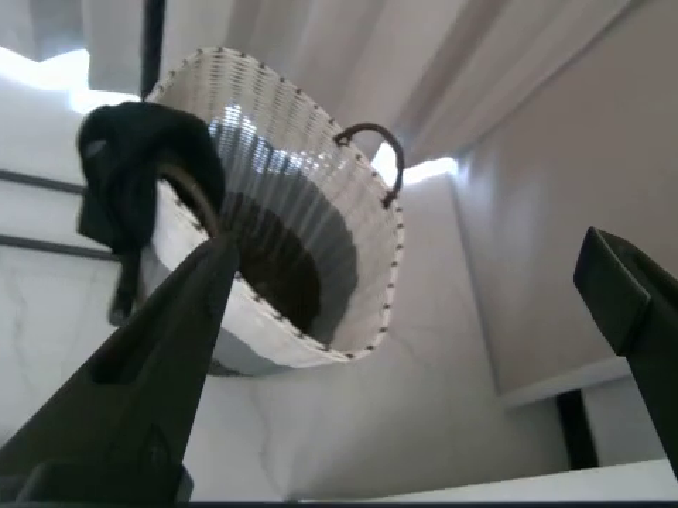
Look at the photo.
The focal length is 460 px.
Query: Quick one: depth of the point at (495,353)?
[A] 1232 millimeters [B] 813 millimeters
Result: A
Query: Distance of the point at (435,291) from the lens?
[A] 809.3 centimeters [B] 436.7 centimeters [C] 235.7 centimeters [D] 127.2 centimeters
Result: D
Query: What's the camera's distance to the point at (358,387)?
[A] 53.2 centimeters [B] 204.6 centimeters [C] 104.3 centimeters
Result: C
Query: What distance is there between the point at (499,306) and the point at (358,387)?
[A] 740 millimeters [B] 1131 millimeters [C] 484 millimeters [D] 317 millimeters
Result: C
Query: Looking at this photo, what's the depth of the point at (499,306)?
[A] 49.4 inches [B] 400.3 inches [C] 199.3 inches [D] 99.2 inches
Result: A
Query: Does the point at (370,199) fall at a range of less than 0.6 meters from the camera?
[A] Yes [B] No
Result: B
